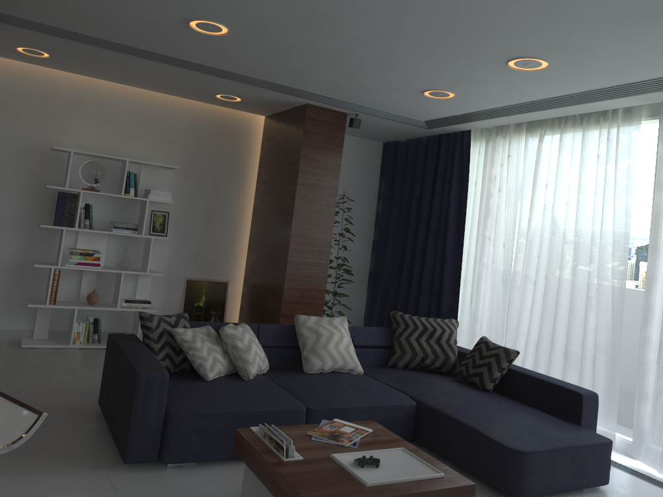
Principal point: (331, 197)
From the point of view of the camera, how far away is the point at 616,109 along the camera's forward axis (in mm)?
4491

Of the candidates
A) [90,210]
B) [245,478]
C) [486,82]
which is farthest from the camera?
[90,210]

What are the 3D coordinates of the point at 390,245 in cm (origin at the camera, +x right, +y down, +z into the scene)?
(69, 57, 673)

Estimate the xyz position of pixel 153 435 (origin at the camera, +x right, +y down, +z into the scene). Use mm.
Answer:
(-929, 1243, 2990)

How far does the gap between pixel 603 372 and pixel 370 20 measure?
3151mm

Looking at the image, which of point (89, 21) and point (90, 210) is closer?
point (89, 21)

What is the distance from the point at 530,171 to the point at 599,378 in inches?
72.2

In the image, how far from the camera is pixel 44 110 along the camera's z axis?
5424 millimetres

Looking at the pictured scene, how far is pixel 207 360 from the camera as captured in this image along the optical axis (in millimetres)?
3613

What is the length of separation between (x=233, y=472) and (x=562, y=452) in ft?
6.03

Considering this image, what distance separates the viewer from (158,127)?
594 cm

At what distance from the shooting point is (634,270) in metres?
4.32

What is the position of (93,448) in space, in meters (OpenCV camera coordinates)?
(-1.31, 1.38, 3.15)

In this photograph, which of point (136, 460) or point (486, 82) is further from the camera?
point (486, 82)

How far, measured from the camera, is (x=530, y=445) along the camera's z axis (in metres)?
3.20

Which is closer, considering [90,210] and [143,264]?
[90,210]

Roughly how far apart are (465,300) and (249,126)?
3.00m

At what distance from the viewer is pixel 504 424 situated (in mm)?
3460

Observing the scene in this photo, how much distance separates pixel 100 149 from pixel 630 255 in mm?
4845

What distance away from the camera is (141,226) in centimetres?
565

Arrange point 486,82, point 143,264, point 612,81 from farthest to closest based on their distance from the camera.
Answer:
point 143,264 → point 486,82 → point 612,81

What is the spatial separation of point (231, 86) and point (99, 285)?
2.39 meters

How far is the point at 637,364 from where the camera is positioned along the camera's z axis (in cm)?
420
